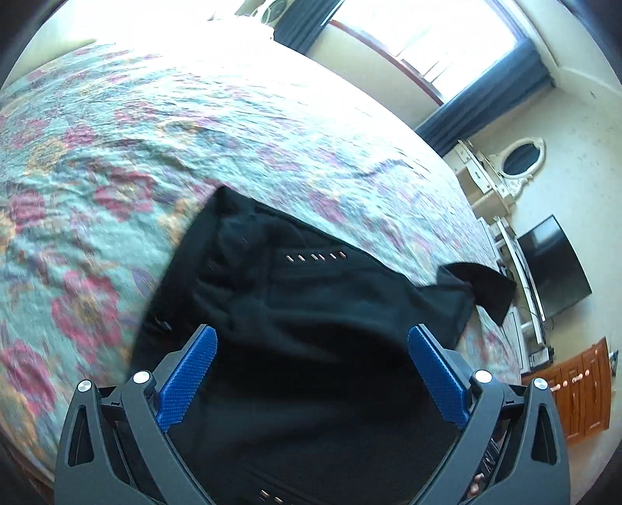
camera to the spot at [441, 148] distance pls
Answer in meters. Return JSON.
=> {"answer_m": 2.704}
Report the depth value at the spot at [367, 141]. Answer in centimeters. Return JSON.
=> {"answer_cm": 64.6}
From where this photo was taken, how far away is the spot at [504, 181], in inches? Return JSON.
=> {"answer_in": 81.0}
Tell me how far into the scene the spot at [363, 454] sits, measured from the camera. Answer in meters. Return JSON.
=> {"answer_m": 0.189}
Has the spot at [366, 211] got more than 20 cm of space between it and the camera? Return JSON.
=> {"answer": true}
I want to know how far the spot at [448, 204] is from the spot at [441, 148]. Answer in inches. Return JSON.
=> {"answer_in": 102.2}
